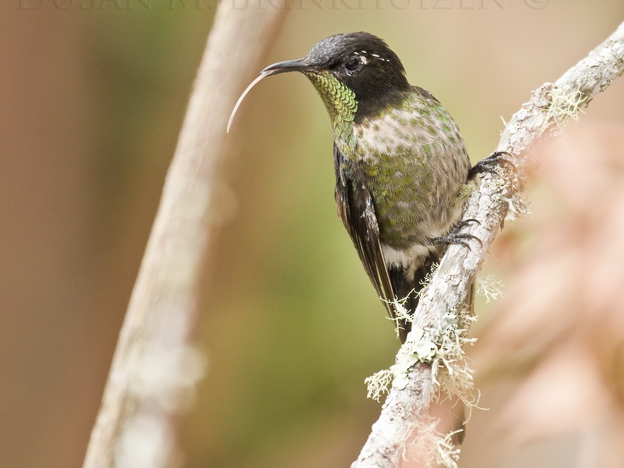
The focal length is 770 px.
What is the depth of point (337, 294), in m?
0.23
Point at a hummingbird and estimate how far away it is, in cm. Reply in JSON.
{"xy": [389, 164], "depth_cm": 17.6}
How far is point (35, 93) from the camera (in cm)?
21.1
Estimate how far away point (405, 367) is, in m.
0.14
